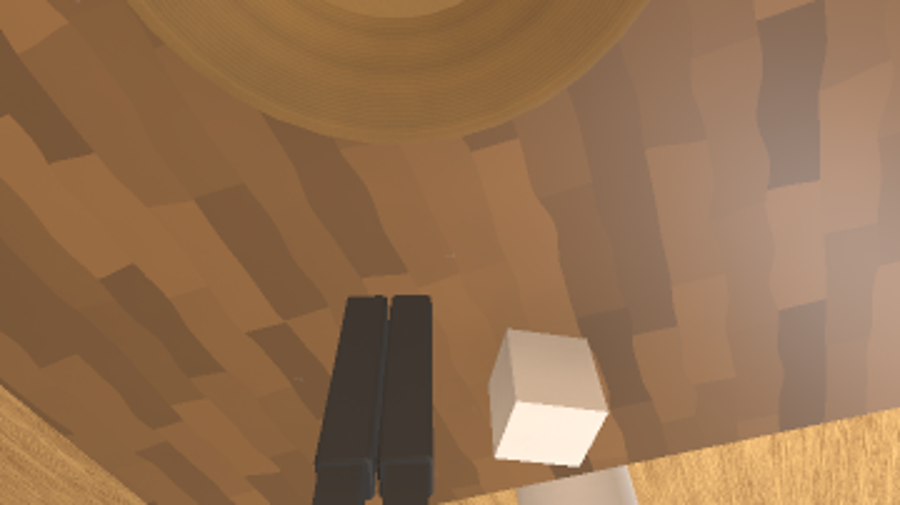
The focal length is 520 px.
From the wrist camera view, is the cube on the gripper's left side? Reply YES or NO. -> NO
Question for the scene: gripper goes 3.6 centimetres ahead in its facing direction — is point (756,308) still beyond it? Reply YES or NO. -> YES
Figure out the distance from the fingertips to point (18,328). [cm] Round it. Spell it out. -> twenty-one centimetres
